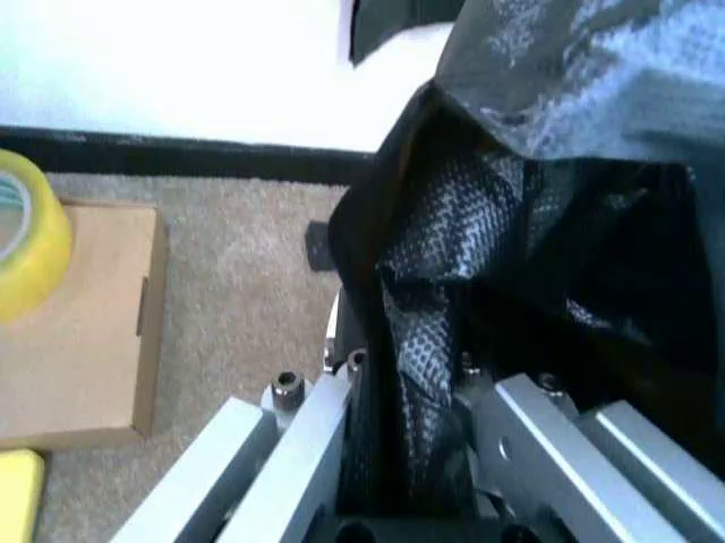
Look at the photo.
* **viewer distance to the spot at (22, 391):** 31.9 cm
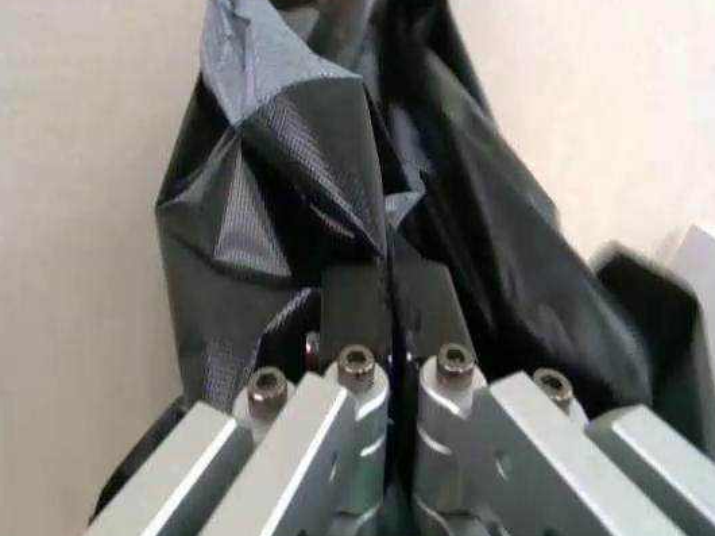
* **viewer distance to the spot at (138, 211):** 28.1 cm
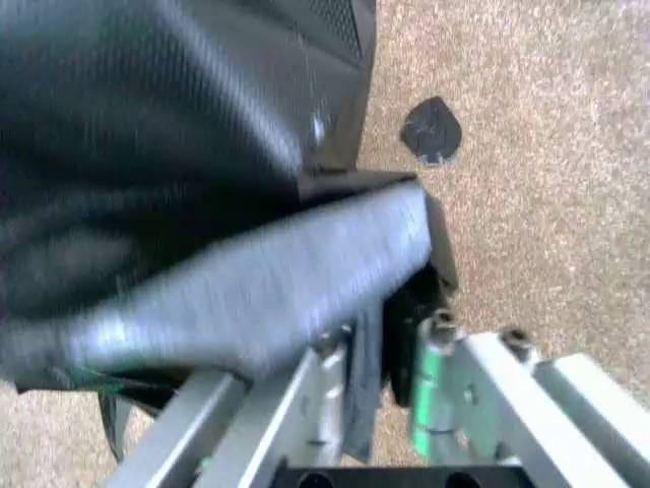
* **viewer distance to the spot at (621, 255):** 30.2 cm
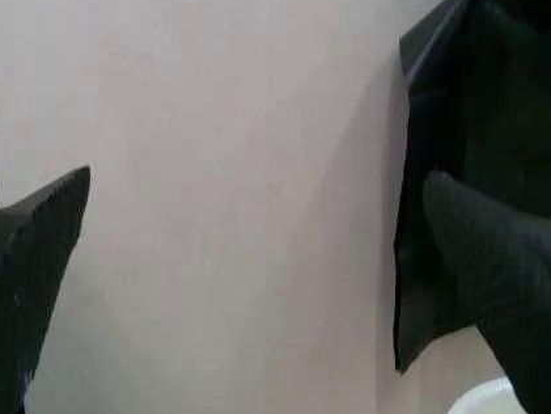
* **viewer distance to the spot at (316, 84):** 47.2 cm
